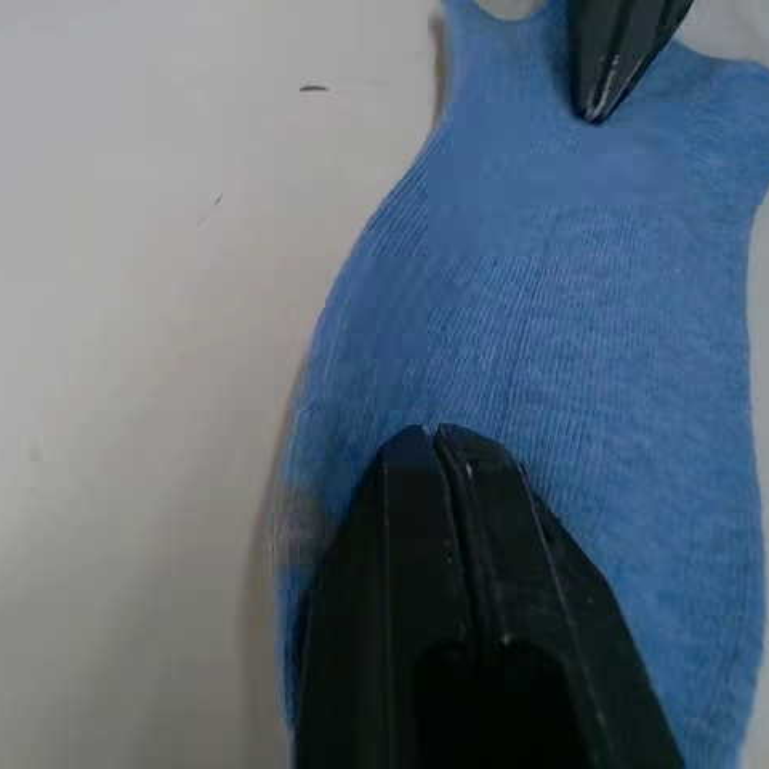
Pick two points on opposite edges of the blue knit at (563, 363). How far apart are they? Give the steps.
Physical span ≈ 7.5 cm
Opposite edges: (331, 291), (750, 422)
Span in the image = √((750 − 331)² + (422 − 291)²) = 439 px
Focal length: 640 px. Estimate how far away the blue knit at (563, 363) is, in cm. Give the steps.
Depth = focal length × physical span / span in the image = 640 × 7.5 / 439 = 10.9 cm
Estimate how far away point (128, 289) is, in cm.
11.7
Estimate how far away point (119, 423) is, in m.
0.102
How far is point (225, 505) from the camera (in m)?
0.094
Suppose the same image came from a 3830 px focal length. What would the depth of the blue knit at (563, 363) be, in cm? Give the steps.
Depth = focal length × physical span / span in the image = 3830 × 7.5 / 439 = 65.4 cm
